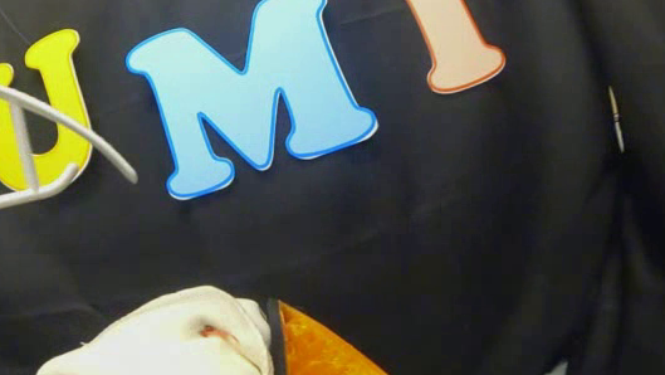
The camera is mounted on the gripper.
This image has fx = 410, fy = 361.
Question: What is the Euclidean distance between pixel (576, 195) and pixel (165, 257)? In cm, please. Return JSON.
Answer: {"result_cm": 78.8}

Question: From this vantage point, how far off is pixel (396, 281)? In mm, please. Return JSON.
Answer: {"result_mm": 707}

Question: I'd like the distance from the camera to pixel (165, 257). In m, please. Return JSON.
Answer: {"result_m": 0.623}

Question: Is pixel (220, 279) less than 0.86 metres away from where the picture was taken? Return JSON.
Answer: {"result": true}

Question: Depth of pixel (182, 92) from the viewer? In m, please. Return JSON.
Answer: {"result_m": 0.586}

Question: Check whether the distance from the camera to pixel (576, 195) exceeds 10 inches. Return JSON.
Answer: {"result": true}

